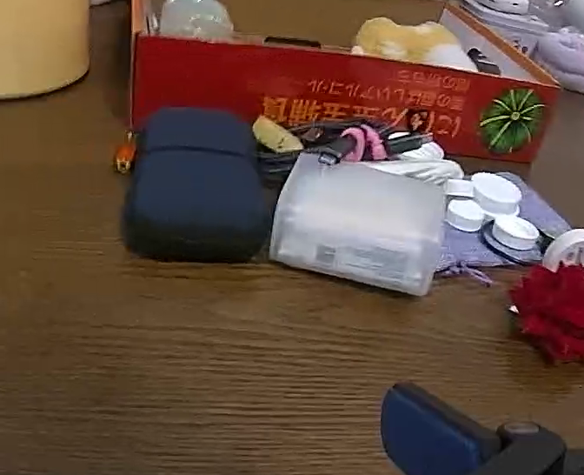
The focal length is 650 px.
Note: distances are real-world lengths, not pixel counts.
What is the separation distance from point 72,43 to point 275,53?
164mm

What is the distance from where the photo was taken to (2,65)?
0.419 m

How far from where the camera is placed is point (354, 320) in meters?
0.313

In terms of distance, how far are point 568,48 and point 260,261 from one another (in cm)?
56.0

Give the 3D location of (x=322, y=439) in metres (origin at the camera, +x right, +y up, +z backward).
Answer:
(0.014, -0.080, -0.250)

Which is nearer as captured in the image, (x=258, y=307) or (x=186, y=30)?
(x=258, y=307)

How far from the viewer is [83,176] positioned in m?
0.371

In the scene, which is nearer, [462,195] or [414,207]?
[414,207]

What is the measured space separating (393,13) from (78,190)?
417mm

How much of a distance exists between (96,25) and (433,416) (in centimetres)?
57.9

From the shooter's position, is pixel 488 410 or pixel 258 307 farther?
pixel 258 307

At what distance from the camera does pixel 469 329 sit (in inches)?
12.78

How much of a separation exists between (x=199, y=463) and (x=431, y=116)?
31.9 cm

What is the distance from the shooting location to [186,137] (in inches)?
14.72

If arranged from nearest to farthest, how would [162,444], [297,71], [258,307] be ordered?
[162,444] → [258,307] → [297,71]

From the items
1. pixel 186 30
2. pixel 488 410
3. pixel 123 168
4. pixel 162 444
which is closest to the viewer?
pixel 162 444

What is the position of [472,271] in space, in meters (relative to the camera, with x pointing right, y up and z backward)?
(0.104, -0.019, -0.361)

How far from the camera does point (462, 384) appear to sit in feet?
0.952

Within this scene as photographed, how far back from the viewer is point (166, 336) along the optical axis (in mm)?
281

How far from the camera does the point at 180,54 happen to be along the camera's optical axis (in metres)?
0.397

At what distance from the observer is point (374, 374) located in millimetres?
286

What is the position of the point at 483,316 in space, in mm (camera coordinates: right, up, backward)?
(104, -42, -336)

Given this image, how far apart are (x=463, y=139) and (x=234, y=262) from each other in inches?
9.33
